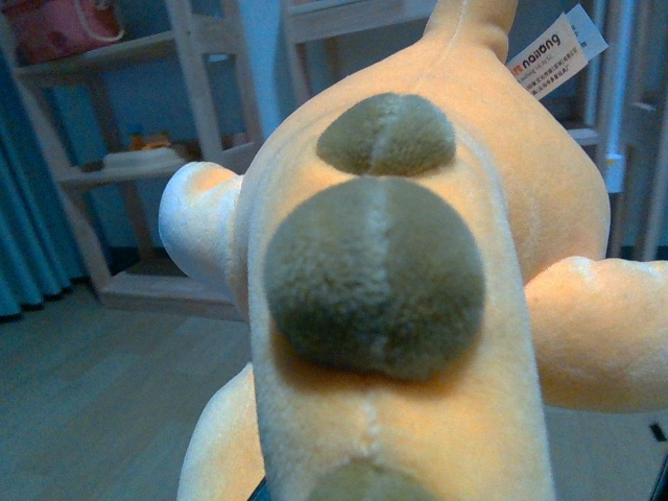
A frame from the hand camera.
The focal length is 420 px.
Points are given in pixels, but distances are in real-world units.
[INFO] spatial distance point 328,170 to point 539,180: 2.6 inches
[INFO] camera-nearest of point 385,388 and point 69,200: point 385,388
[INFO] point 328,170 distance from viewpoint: 2.5 inches
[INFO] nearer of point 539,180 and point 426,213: point 426,213
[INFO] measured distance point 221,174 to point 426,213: 4.0 inches
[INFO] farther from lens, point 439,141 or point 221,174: point 221,174
